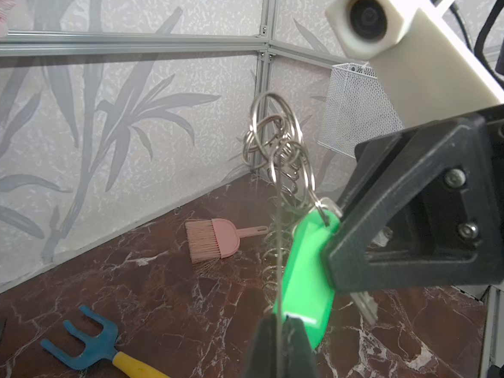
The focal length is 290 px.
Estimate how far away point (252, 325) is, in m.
0.52
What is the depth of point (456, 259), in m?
0.12
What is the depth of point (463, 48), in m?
0.13
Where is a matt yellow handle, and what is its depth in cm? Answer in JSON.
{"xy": [146, 376], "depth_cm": 40.8}
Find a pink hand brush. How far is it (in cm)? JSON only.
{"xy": [214, 236], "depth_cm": 68.0}
